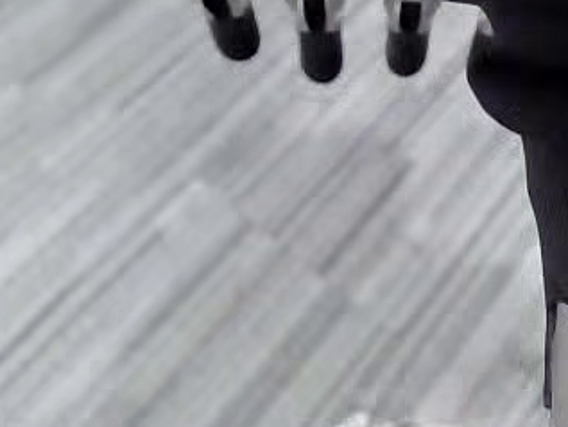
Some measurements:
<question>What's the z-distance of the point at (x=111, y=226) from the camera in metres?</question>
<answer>Roughly 0.699 metres.</answer>
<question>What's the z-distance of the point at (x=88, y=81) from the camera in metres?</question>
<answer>Roughly 0.785 metres.</answer>
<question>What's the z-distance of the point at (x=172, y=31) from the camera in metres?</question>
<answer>Roughly 0.800 metres.</answer>
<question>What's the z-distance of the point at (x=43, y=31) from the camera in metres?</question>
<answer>Roughly 0.828 metres.</answer>
